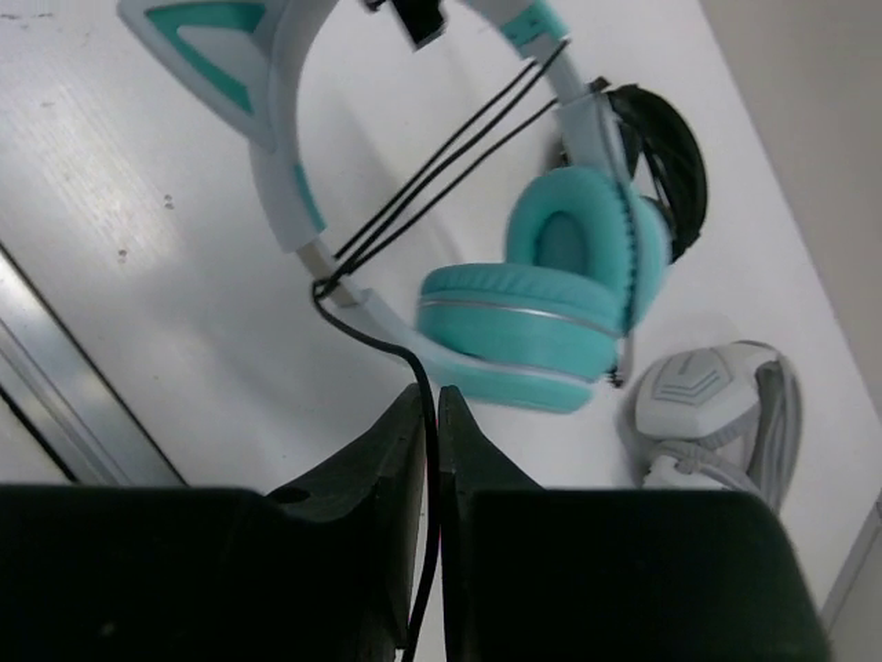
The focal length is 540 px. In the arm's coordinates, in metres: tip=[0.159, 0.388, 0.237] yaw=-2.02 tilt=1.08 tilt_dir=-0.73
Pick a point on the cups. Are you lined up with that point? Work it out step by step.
Cups: pixel (551, 297)
Where the gripper would land if it went straight down: (281, 398)
Error right in the picture ≈ 0.065 m
Error up in the picture ≈ 0.039 m
Picture right, in the arm's axes = (cos(yaw), sin(yaw)) = (cos(-2.02), sin(-2.02)) = (-0.434, -0.901)
Picture up, in the arm's axes = (-sin(yaw), cos(yaw)) = (0.901, -0.434)
Move = error right * picture right + error up * picture up = 0.065 * (-0.434, -0.901) + 0.039 * (0.901, -0.434) = (0.007, -0.075) m
New position = tip + move = (0.159, 0.388) + (0.007, -0.075) = (0.166, 0.313) m
Length of the move = sqrt(0.007^2 + (-0.075)^2) = 0.075 m
Lined up (within 0.02 m)? 0.075 >= 0.02, so no
